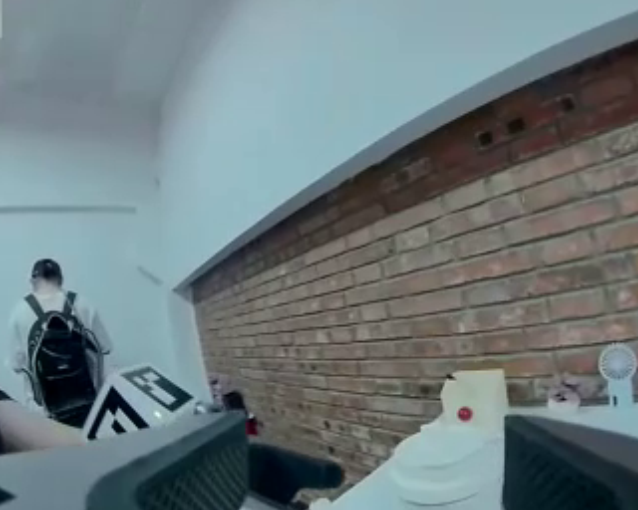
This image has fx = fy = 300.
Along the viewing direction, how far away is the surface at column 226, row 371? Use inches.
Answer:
70.9
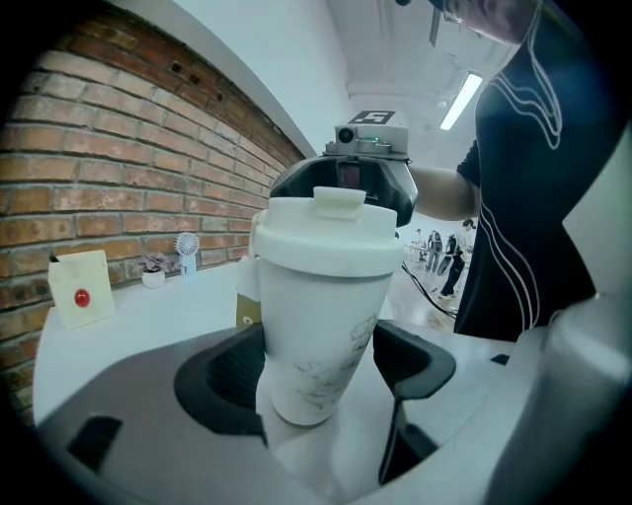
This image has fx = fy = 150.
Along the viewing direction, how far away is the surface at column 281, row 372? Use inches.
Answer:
2.9
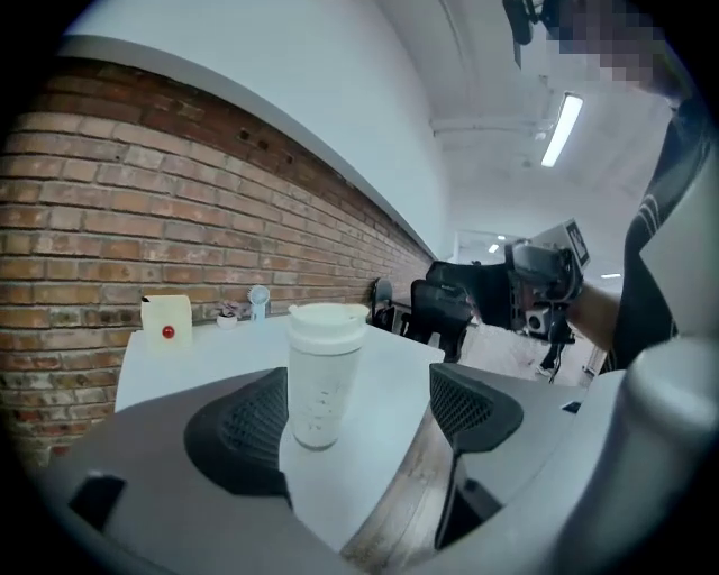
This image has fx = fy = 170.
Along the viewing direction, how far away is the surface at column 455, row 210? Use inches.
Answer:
109.0
